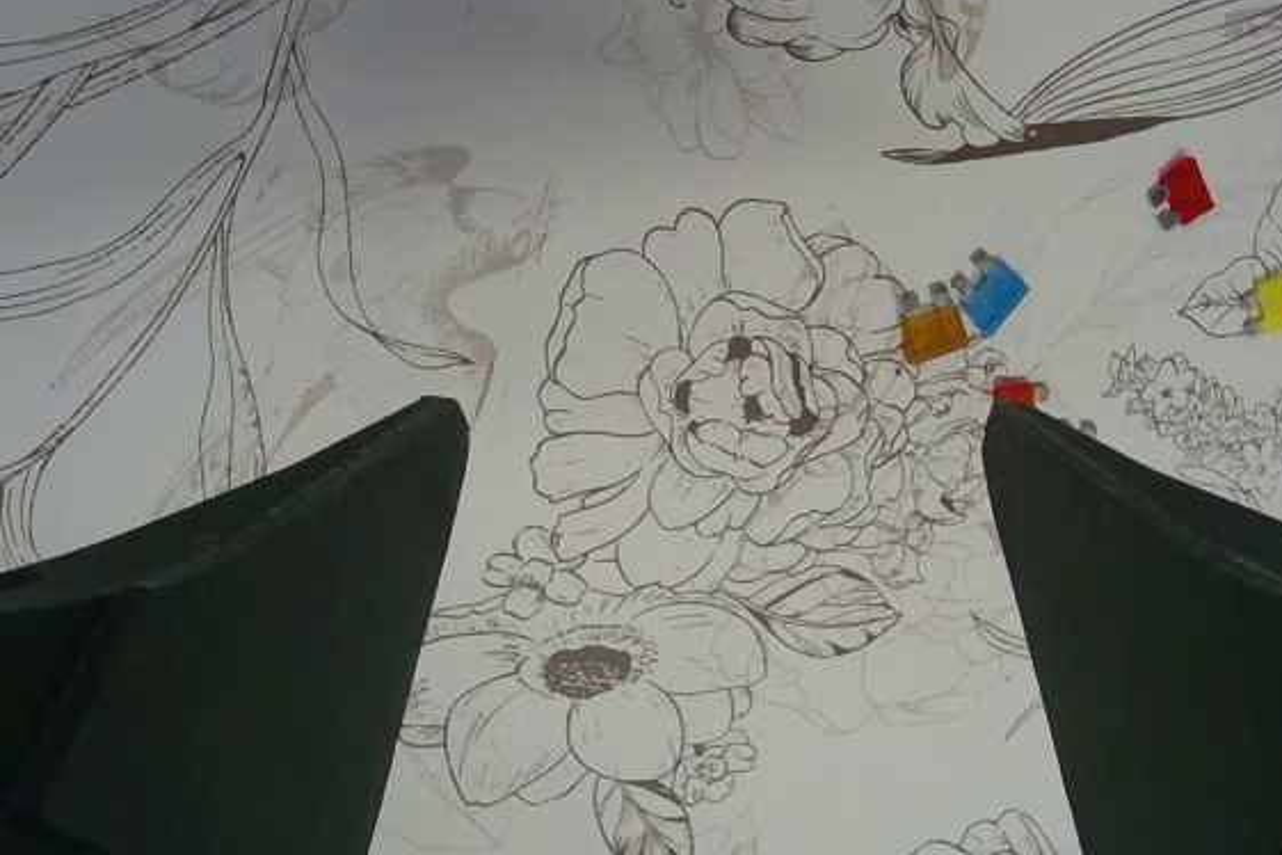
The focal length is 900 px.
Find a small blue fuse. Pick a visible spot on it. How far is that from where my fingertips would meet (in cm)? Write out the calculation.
Where the fingertips would meet: pixel (694, 417), depth ≈ 15.0 cm
Small blue fuse: pixel (997, 289), depth ≈ 25.9 cm
Forward = object depth − fingertip depth = 25.9 − 15.0 = 10.9 cm
Right of the fingertips ≈ 8.3 cm
Down from the fingertips ≈ -2.4 cm
Total distance = √(forward² + right² + down²) = √(10.9² + 8.3² + (-2.4)²) = 13.9 cm
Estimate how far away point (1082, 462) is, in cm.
11.0
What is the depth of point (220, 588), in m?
0.080
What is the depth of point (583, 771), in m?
0.238
